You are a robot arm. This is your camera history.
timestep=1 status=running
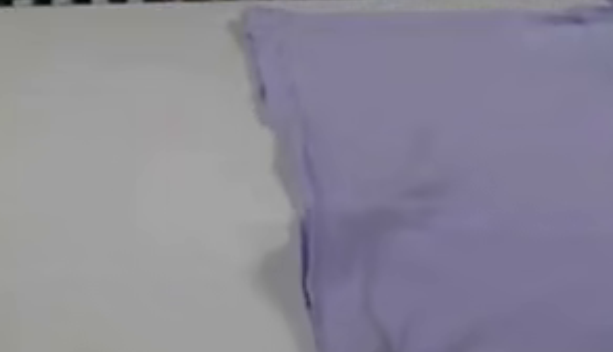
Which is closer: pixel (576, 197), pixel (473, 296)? Pixel (473, 296).
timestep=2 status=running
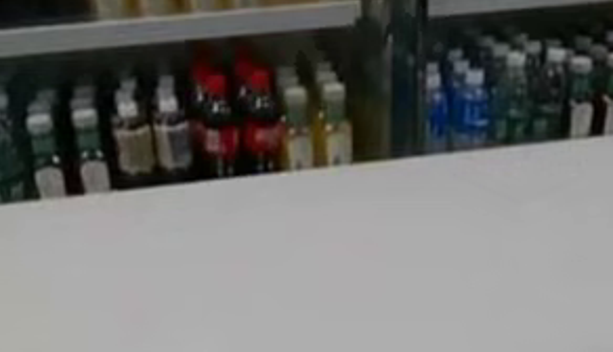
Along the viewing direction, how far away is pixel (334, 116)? Around 1263 mm.
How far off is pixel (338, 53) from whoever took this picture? Around 1324 mm.
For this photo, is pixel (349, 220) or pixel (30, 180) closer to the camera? Pixel (349, 220).
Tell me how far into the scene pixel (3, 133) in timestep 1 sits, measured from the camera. Around 406 mm.
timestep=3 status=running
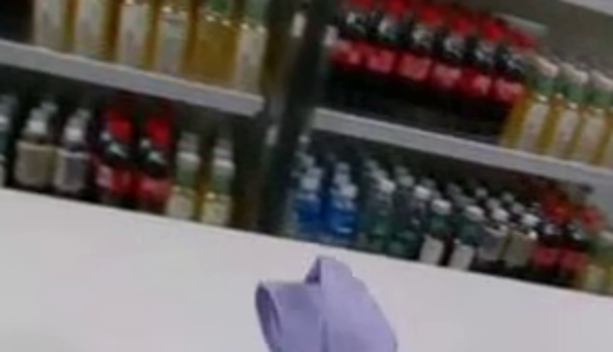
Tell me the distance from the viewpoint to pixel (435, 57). Around 1430 mm.
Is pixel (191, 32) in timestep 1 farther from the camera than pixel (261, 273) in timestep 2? Yes.
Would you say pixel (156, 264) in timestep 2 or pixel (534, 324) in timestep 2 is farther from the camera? Pixel (156, 264) in timestep 2.
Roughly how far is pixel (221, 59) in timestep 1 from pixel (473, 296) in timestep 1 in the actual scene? Around 294 mm.
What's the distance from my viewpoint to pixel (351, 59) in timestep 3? Around 1391 mm.
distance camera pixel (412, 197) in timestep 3 Around 1489 mm.
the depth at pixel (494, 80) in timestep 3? Around 1457 mm.
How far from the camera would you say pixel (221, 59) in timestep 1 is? Around 508 mm.
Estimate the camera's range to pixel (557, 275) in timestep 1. Around 293 mm.
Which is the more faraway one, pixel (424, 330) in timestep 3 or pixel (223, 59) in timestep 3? Pixel (223, 59) in timestep 3.
